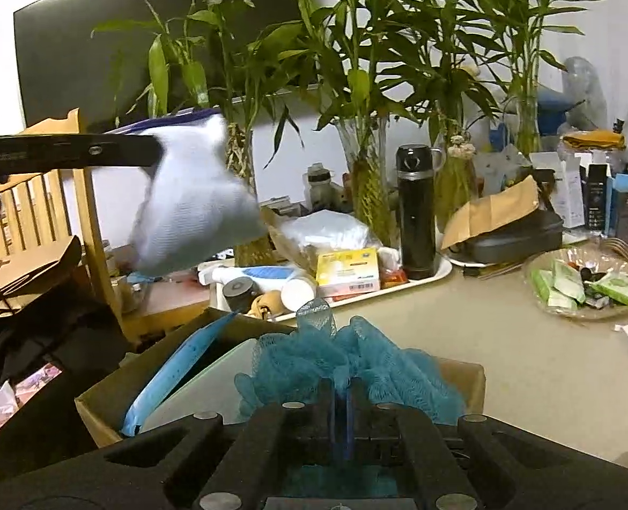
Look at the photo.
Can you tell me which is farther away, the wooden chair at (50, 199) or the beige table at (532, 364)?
wooden chair
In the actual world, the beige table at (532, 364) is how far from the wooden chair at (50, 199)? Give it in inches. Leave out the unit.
38.3
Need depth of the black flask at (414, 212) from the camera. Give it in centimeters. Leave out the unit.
68.3
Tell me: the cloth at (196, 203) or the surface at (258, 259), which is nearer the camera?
cloth at (196, 203)
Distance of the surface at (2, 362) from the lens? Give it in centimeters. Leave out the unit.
55.0
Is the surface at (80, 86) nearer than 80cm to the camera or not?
no
